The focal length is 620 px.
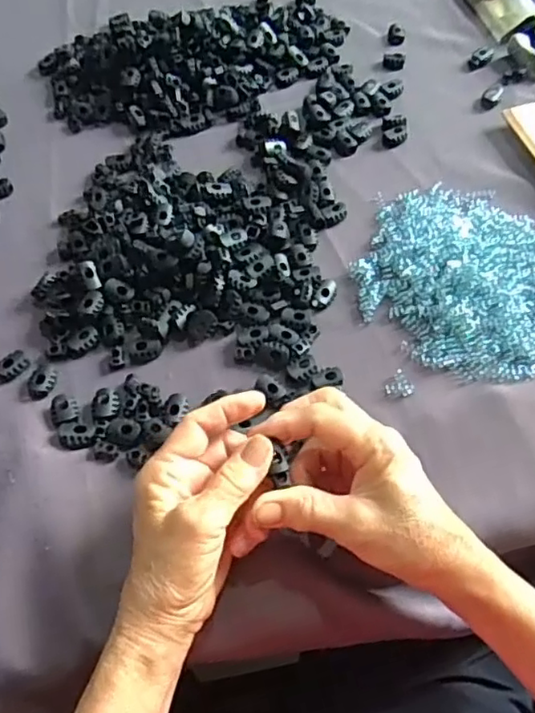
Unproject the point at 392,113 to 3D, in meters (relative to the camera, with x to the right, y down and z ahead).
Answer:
(0.114, -0.222, 0.564)

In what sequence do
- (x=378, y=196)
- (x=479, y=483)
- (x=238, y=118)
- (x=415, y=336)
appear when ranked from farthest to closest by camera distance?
(x=238, y=118) → (x=378, y=196) → (x=415, y=336) → (x=479, y=483)

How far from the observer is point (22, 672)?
32.9 centimetres

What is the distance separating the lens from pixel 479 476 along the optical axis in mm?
371

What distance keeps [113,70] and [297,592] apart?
1.554ft

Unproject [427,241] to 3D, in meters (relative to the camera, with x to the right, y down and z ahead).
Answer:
(0.120, -0.087, 0.460)

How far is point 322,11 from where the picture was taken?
2.113 ft

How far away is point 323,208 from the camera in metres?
0.49

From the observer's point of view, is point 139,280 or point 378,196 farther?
point 378,196

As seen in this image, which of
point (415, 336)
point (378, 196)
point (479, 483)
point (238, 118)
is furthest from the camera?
point (238, 118)

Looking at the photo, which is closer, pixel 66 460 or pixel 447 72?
pixel 66 460

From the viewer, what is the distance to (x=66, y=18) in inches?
26.02

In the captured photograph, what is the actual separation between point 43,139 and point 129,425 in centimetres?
30.5

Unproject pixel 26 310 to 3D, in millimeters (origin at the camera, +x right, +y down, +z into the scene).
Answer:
(-177, -33, 462)

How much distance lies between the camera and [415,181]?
1.690 ft

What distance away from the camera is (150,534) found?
1.010 feet

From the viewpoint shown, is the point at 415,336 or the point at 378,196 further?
the point at 378,196

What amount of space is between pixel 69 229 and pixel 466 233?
307 millimetres

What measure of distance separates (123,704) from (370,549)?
135 mm

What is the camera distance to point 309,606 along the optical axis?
1.158 ft

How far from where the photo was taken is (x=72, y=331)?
436mm

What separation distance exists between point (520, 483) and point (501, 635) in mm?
102

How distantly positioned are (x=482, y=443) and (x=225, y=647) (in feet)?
0.64
